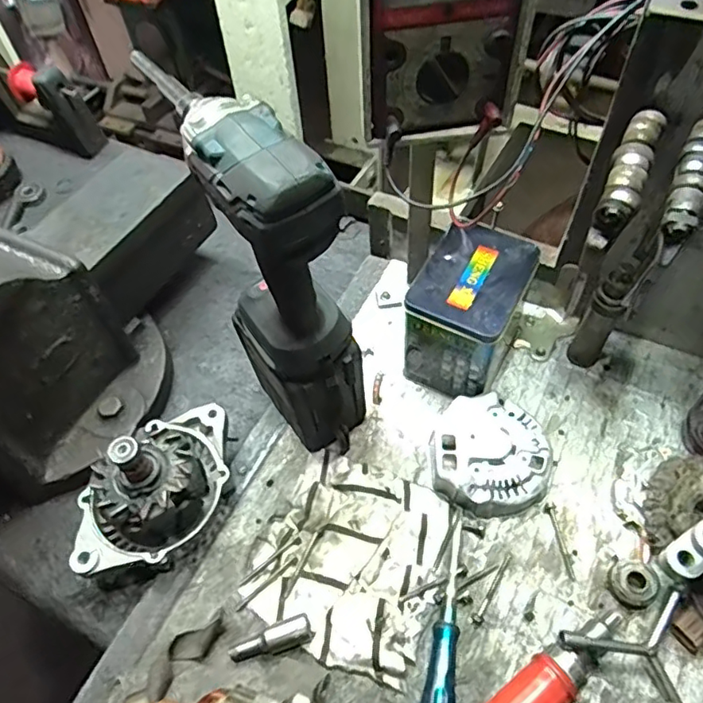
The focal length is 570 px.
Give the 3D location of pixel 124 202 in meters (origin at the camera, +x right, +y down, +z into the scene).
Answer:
(-0.246, -0.162, 0.618)

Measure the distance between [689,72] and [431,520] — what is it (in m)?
0.409

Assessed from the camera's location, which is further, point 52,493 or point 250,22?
point 250,22

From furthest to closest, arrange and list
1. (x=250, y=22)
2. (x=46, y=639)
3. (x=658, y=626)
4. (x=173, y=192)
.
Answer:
(x=46, y=639) → (x=250, y=22) → (x=173, y=192) → (x=658, y=626)

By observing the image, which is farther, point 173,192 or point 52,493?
point 173,192

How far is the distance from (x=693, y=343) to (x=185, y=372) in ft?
1.862

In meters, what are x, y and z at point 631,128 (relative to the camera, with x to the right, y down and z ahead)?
(0.208, -0.166, 0.425)

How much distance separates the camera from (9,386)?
49.6 centimetres

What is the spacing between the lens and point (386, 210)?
0.675 meters

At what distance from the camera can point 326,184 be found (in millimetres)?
312

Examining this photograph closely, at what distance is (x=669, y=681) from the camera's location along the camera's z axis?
0.436m

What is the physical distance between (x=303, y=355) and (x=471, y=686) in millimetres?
296

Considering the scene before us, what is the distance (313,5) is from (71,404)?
3.011 feet

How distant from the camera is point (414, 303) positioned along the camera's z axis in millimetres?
520

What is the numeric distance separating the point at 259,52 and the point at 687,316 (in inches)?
26.15

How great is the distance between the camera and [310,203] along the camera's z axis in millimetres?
310

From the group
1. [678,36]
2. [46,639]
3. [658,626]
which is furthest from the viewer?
[46,639]

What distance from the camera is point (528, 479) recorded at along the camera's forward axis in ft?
1.697

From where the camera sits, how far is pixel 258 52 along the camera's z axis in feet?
2.707

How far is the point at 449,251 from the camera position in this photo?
21.43 inches

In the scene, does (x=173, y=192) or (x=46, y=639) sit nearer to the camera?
(x=173, y=192)

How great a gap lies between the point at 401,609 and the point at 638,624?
0.195 meters

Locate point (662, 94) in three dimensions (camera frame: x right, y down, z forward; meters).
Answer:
(0.231, -0.191, 0.424)
